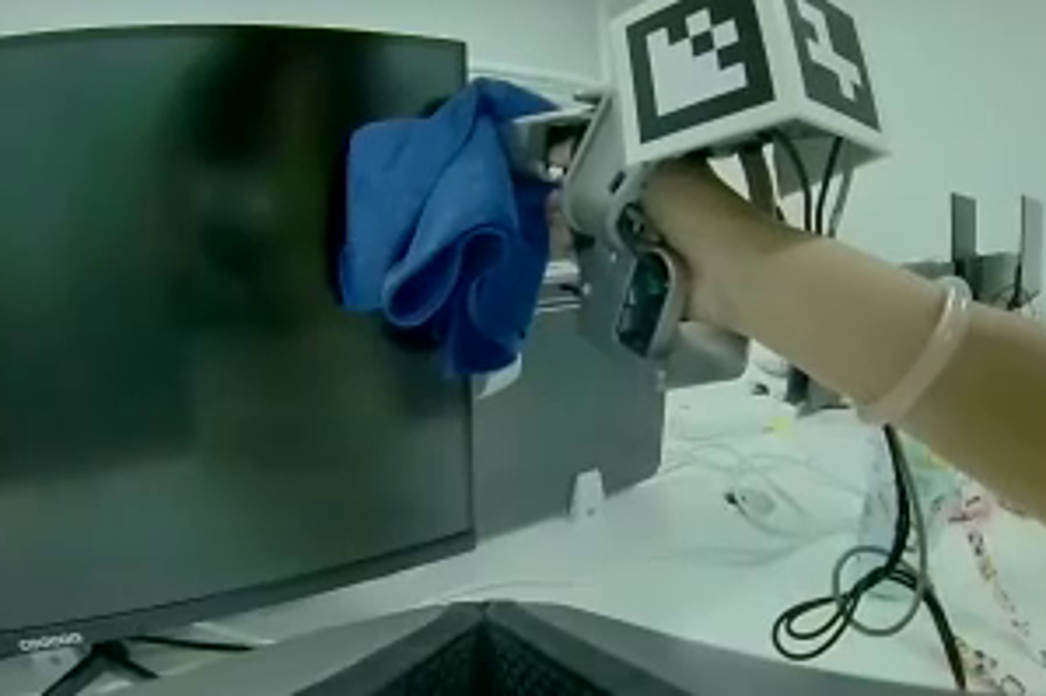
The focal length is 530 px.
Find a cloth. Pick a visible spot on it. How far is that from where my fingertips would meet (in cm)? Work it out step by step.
Where the fingertips would meet: at (515, 592), depth ≈ 11.0 cm
Cloth: at (449, 222), depth ≈ 25.5 cm
Ahead = object depth - fingertip depth = 25.5 - 11.0 = 14.5 cm
Right of the fingertips ≈ -2.2 cm
Down from the fingertips ≈ -11.6 cm
Total distance = √(ahead² + right² + down²) = √(14.5² + (-2.2)² + (-11.6)²) = 18.7 cm
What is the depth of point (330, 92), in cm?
27.4
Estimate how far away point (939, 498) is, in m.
0.363
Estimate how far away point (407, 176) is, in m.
0.270
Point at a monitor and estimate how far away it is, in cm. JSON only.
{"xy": [29, 341], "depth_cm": 22.9}
